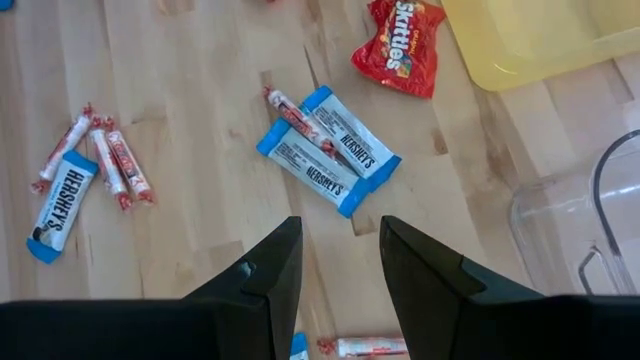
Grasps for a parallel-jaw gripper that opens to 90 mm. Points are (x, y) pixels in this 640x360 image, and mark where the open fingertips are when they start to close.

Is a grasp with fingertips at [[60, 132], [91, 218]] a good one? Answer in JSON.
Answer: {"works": true}

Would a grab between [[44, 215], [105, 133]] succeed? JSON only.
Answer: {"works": false, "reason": "too_narrow"}

